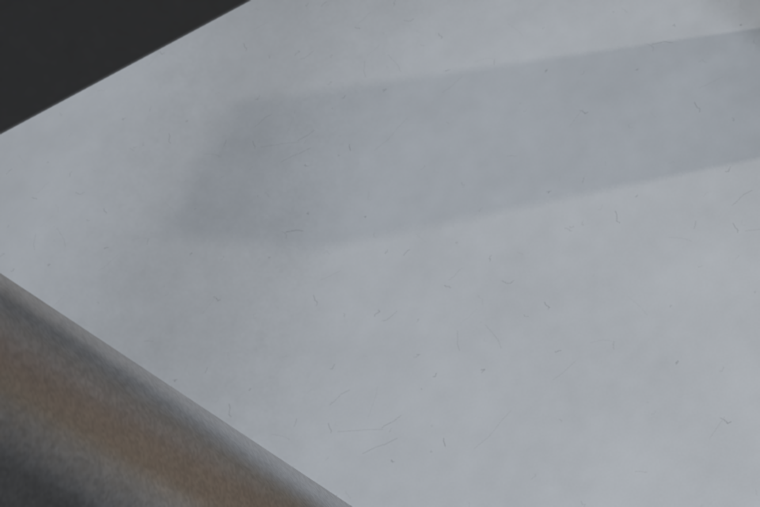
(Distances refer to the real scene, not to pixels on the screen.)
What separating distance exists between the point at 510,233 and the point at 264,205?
166 mm

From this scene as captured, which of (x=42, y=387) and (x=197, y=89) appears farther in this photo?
(x=197, y=89)

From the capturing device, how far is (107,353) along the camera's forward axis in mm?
305

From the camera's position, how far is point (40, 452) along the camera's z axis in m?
0.273

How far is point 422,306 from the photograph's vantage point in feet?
3.416

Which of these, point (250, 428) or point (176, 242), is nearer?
point (250, 428)

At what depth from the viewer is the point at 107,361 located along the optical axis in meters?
0.301

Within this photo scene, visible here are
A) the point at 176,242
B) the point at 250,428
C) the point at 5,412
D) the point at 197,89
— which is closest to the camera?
the point at 5,412

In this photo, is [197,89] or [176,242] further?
[197,89]

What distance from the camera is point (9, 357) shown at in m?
0.272

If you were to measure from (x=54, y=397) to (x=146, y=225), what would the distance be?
2.963 feet

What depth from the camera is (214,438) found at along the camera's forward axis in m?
0.322

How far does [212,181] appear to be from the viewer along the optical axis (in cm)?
117.5

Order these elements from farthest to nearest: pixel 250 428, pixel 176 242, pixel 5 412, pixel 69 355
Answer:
pixel 176 242 → pixel 250 428 → pixel 69 355 → pixel 5 412

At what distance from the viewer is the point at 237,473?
32.0cm

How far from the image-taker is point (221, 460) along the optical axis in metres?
0.316

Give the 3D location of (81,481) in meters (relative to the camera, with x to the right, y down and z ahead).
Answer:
(-0.042, 0.032, 0.280)

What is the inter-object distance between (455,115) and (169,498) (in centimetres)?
83.2

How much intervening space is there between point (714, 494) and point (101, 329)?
1.302 feet

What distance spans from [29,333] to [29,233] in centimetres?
95.5

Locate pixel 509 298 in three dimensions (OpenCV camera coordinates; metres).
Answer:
(0.066, 0.023, 1.019)

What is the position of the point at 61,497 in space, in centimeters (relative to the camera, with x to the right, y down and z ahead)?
(-4.4, 3.4, 27.7)

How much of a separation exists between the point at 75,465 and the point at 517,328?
734 millimetres
